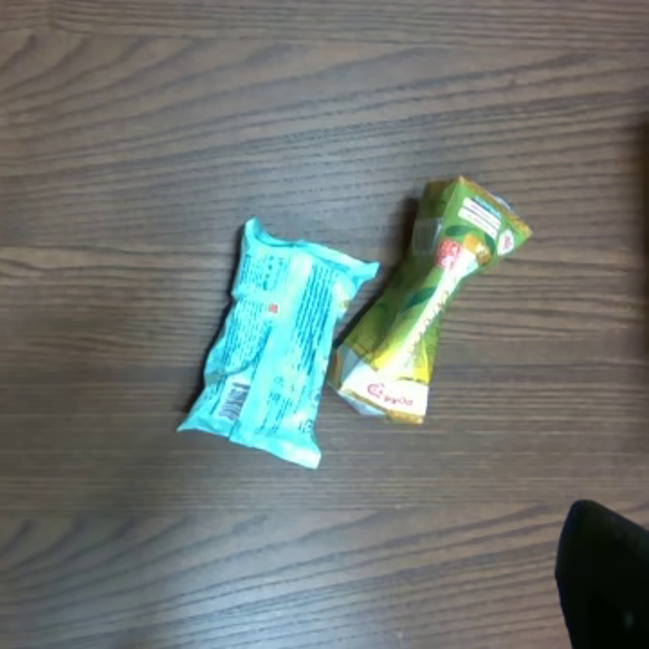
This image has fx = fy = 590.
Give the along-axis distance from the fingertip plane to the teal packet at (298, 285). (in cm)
about 23.2 centimetres
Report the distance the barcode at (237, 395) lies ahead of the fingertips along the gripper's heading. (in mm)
about 208 millimetres
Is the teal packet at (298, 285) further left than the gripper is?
no
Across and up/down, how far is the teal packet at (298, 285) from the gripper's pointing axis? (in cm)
right: 3.2 centimetres; down: 5.1 centimetres
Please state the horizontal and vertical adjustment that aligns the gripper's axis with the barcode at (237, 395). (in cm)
left: 0.2 centimetres; down: 10.8 centimetres
